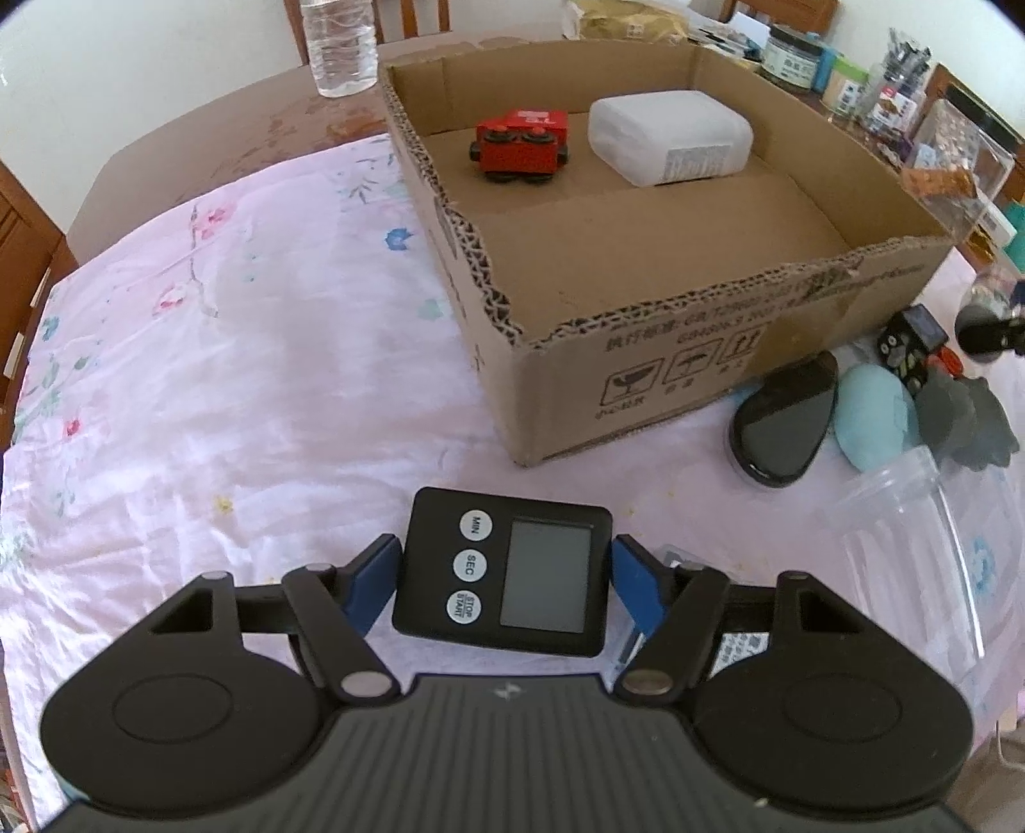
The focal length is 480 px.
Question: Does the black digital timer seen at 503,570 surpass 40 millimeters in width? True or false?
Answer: true

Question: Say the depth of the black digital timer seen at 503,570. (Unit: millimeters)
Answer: 133 millimeters

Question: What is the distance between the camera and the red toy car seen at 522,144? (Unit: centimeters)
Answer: 22.2 centimeters

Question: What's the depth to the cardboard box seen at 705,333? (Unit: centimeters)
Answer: 13.4 centimeters

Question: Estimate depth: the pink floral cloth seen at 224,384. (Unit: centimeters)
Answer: 19.3 centimeters

